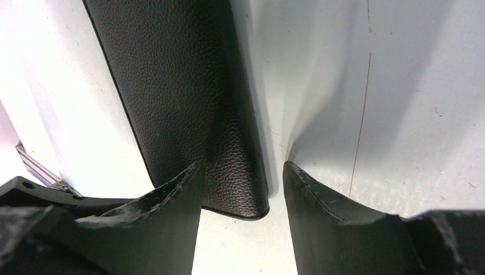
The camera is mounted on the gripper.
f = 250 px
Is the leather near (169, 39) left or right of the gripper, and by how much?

Left: 4.4 centimetres

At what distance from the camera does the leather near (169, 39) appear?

Approximately 14.4 centimetres

